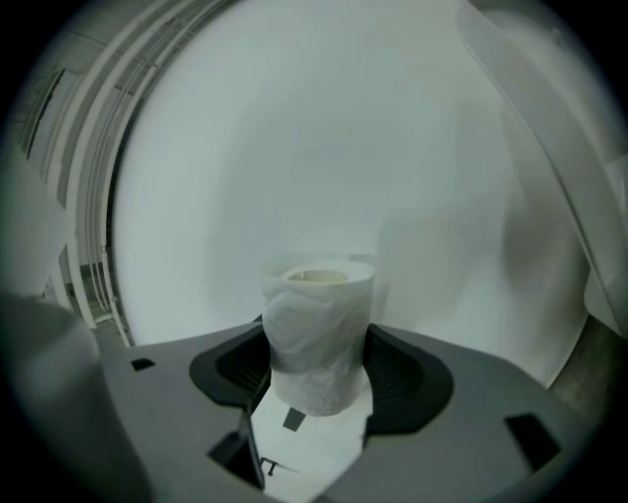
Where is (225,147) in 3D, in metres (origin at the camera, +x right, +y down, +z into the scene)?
(-0.147, -0.167, 0.189)

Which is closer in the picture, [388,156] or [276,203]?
[388,156]

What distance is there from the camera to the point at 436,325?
0.149m

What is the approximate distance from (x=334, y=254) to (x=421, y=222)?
4.13 inches

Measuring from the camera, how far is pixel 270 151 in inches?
6.83

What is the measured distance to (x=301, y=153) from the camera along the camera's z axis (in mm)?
164

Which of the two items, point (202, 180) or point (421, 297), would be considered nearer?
point (421, 297)

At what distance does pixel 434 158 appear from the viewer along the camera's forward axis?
0.422 feet

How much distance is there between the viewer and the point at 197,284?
0.235 metres

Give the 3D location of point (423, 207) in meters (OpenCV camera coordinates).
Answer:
(0.117, -0.048, 0.138)

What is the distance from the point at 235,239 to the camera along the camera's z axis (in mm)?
200

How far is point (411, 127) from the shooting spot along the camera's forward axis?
0.130 m

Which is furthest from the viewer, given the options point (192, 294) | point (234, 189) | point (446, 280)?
point (192, 294)

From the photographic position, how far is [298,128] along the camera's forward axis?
161 millimetres

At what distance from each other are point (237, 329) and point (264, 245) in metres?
0.131

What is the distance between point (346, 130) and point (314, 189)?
0.085 meters

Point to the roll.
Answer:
(319, 334)

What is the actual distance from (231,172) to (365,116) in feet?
0.660
